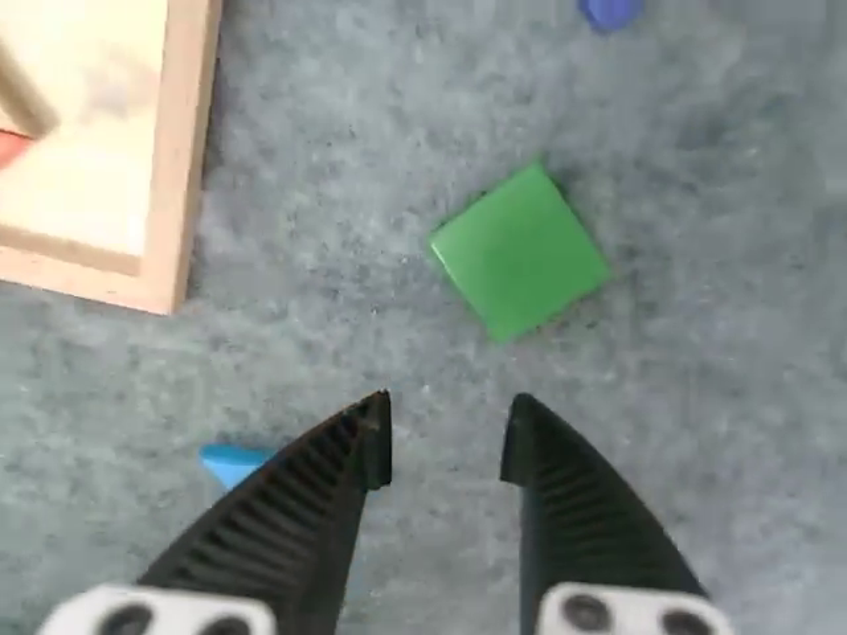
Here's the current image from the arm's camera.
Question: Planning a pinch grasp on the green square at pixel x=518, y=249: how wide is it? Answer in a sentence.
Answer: Side to side, the width of the green square at pixel x=518, y=249 is about 35 millimeters.

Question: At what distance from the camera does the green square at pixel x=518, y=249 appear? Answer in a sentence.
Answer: From the viewpoint of this photo, the green square at pixel x=518, y=249 is 155 millimeters away.

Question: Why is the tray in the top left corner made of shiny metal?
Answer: The tray isn't metal; it looks like it's made of pale wood.

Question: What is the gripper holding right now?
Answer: The gripper isn't holding anything; its jaws are open and empty.

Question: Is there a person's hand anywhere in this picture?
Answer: No, no hand is visible.

